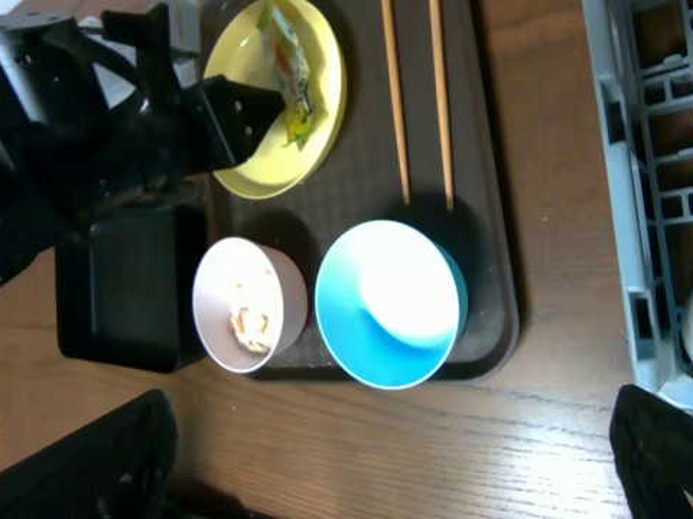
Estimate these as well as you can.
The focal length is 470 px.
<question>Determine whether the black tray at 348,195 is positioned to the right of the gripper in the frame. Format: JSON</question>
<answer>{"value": false}</answer>
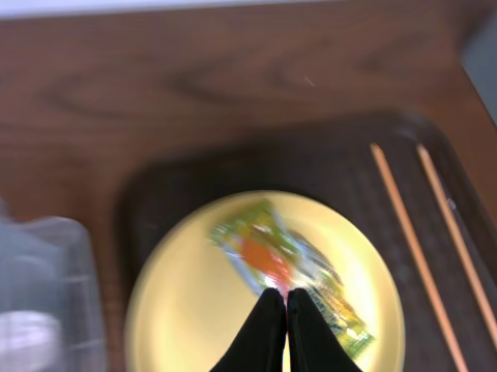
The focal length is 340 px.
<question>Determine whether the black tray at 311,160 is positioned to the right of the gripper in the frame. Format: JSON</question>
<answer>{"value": true}</answer>
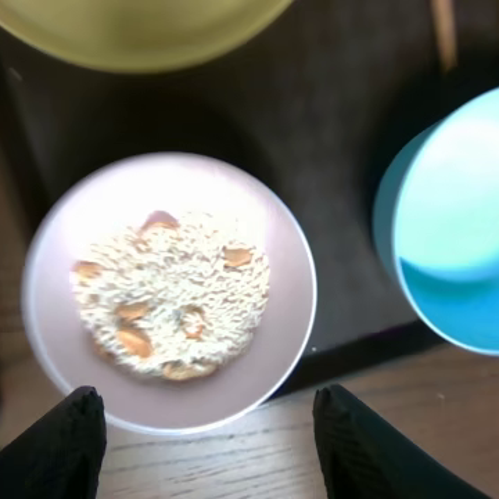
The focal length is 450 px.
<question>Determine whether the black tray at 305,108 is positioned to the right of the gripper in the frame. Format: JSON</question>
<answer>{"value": true}</answer>
